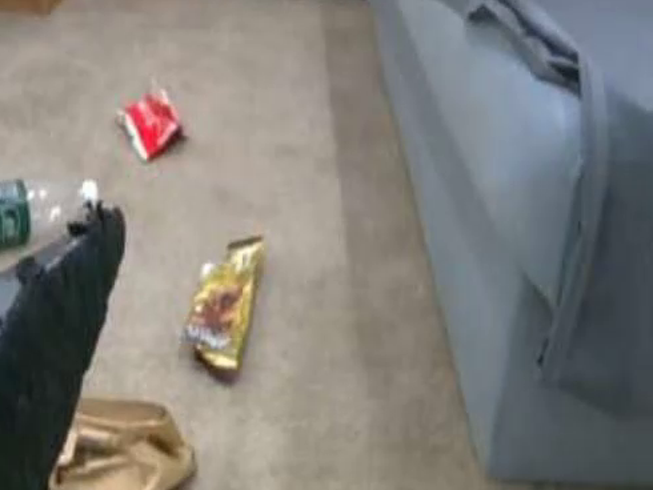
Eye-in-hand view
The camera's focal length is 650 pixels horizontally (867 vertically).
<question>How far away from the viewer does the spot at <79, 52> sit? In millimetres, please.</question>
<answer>1425 mm.</answer>
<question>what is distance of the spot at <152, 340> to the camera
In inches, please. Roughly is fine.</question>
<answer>30 in.</answer>
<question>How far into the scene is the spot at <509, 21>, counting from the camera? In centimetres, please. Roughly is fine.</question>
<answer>57 cm.</answer>
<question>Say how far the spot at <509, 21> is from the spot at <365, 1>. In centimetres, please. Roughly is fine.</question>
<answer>138 cm.</answer>
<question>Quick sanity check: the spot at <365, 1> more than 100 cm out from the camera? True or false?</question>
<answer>True.</answer>
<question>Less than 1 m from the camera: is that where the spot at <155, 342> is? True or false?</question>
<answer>True.</answer>
